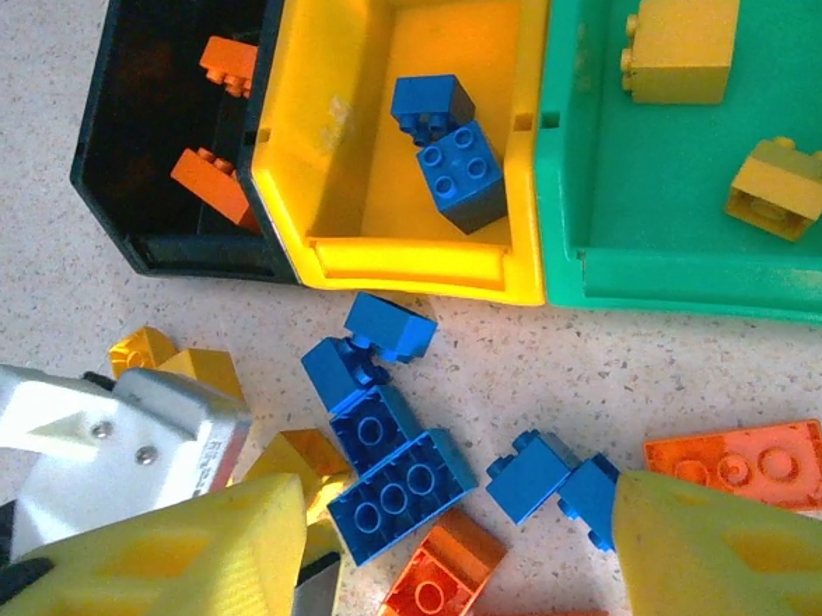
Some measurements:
[request] how much do we shift the wrist sideways to center the fingers on the flat orange plate @ (742, 464)
1: left 112 millimetres
2: right 112 millimetres
[reply] 2: right 112 millimetres
[request] From the fingertips, how far forward (along the gripper axis) is the flat orange plate @ (742, 464)?
1: 170 millimetres
2: 94 millimetres
[reply] 2: 94 millimetres
